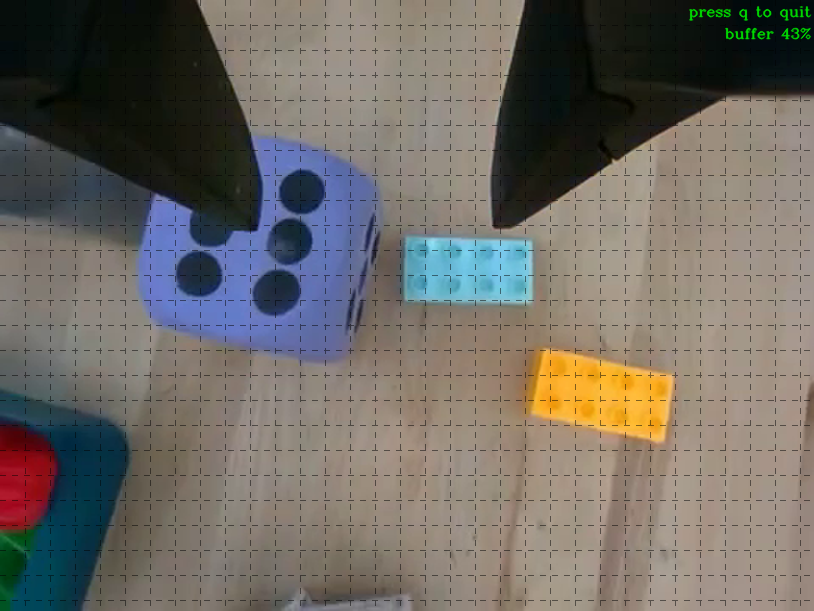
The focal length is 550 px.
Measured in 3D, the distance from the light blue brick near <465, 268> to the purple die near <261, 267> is 105 mm.
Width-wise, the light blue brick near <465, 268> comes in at 32 mm.
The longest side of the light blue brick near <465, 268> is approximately 63 mm.
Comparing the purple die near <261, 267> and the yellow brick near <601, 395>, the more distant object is the yellow brick.
